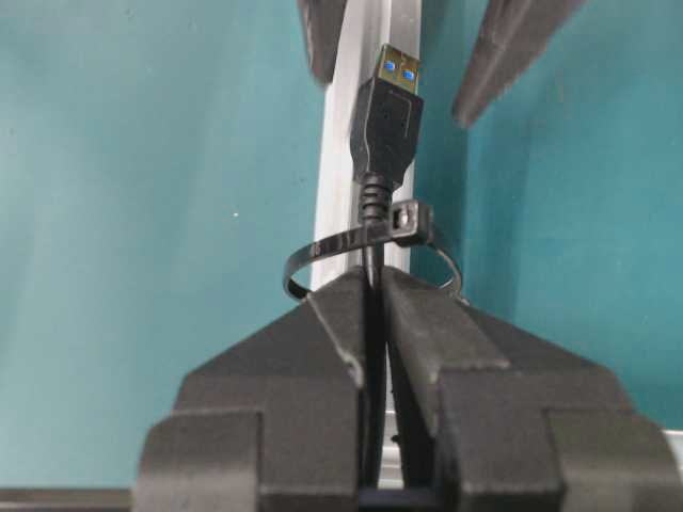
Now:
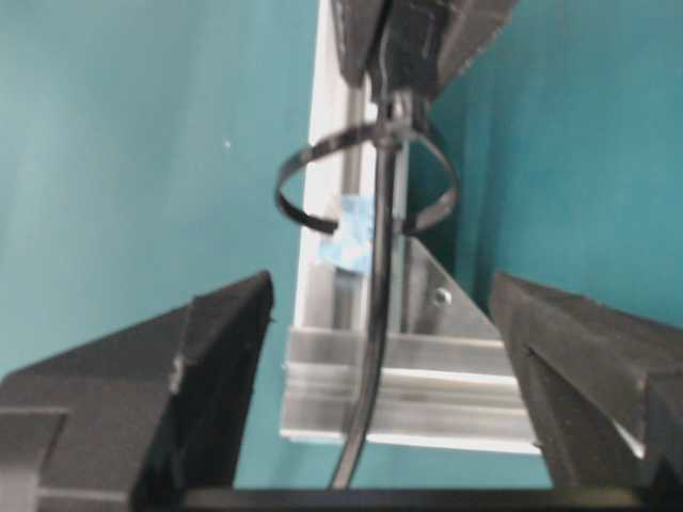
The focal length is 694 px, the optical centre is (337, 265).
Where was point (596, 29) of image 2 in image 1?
[594, 96]
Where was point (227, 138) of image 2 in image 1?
[233, 207]
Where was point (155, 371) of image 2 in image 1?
on the gripper
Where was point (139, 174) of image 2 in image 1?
[145, 244]
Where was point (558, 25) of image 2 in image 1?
[557, 92]
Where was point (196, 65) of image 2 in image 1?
[202, 135]
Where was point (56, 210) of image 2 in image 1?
[63, 281]
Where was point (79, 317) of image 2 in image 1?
[86, 388]
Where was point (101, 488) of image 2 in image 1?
on the gripper
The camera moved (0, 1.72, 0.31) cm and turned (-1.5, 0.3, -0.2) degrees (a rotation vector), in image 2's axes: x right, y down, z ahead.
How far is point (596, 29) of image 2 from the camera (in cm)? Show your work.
Same point in image 1: (594, 96)
Lens distortion: small
Without the rotation = (594, 96) rotated by (1.5, -0.3, 0.2) degrees = (592, 78)
Disparity in y = 78 - 29 = 49 px
Pixels from centre = 78 - 265 = -187 px
Depth = (focal length × move down - pixels from centre × move ahead) / disparity = (694 × 1.72 - (-187) × 0.31) / 49 = (1193.68 - (-57.97)) / 49 = 1251.65 / 49 = 25.5 cm
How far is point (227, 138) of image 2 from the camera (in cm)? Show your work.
Same point in image 1: (233, 207)
Lens distortion: small
Without the rotation = (233, 207) rotated by (1.5, -0.3, 0.2) degrees = (229, 188)
Disparity in y = 188 - 138 = 50 px
Pixels from centre = 188 - 265 = -77 px
Depth = (focal length × move down - pixels from centre × move ahead) / disparity = (694 × 1.72 - (-77) × 0.31) / 50 = (1193.68 - (-23.87)) / 50 = 1217.55 / 50 = 24.4 cm
